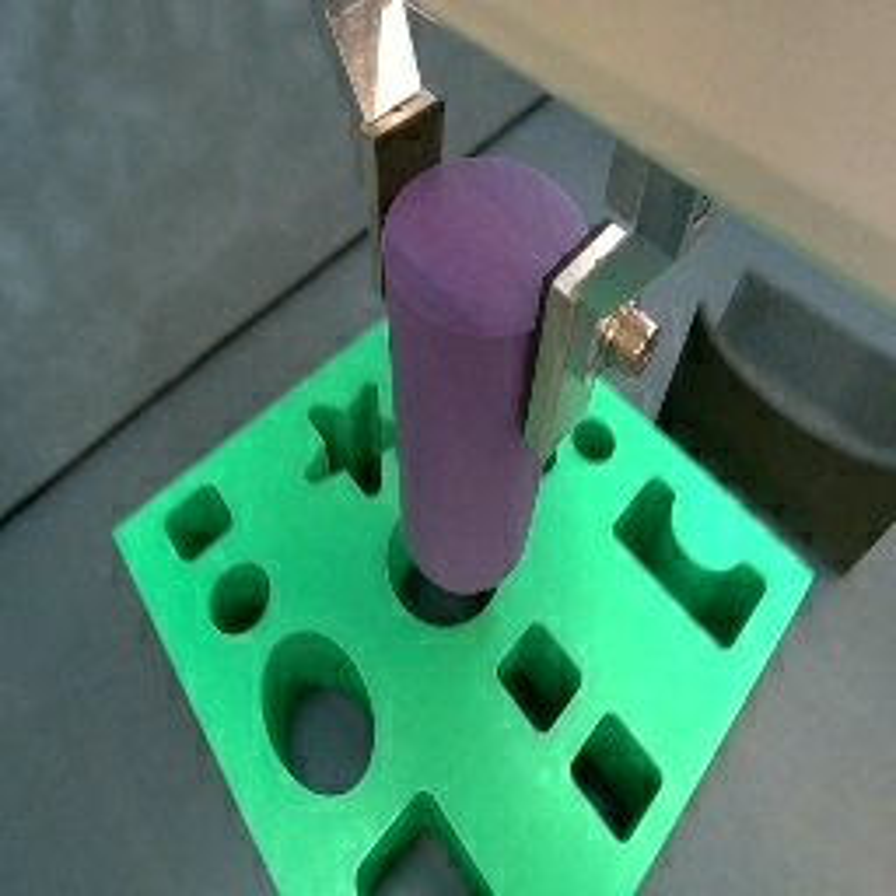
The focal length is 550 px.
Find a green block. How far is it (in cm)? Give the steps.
Location: (551, 740)
Edges: (245, 813), (683, 459)
Size in pixels = √((683 − 245)² + (813 − 459)²) = 563 px
Actual size ≈ 23.1 cm
Depth = focal length × actual size / size in pixels = 550 × 23.1 / 563 = 22.6 cm
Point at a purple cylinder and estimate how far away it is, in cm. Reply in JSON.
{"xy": [467, 243], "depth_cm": 12.8}
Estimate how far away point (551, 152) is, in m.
0.50
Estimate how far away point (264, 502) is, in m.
0.27
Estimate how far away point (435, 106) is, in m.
0.14
